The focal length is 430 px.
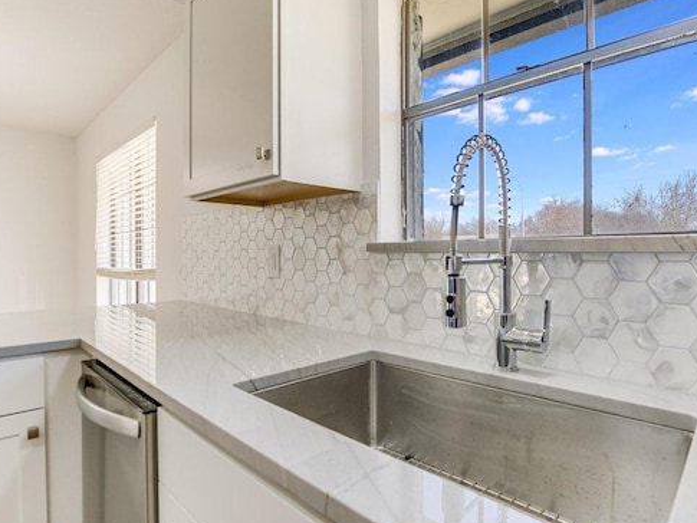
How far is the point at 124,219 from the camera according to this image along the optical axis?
11.4ft

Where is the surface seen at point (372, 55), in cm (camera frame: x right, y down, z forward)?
(8, -67, 137)

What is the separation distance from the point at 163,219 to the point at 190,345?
67.8 inches

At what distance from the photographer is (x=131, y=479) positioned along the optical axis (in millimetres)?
1029

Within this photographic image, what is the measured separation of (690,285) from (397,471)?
631 millimetres

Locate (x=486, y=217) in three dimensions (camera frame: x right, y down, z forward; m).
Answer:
(0.39, -0.12, 1.18)

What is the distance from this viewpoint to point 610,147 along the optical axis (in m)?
0.93

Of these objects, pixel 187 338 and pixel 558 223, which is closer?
pixel 558 223

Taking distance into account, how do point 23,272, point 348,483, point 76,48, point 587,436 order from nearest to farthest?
point 348,483 < point 587,436 < point 76,48 < point 23,272

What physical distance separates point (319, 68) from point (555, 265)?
893 mm

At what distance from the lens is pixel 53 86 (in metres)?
3.30

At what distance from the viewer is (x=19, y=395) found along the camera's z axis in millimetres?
1317

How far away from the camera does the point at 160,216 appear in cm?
279

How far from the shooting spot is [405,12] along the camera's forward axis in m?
1.41

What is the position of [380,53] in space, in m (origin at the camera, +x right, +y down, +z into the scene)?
(0.11, -0.67, 1.35)

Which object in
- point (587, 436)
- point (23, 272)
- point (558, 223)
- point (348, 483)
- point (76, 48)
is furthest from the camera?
point (23, 272)

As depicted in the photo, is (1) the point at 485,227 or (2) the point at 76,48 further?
(2) the point at 76,48

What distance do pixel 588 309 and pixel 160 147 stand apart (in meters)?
2.60

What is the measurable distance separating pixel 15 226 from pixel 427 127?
4619 mm

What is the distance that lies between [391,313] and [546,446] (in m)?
0.58

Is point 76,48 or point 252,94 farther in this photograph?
point 76,48

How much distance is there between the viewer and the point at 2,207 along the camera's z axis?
4390 mm

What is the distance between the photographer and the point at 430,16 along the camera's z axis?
137cm
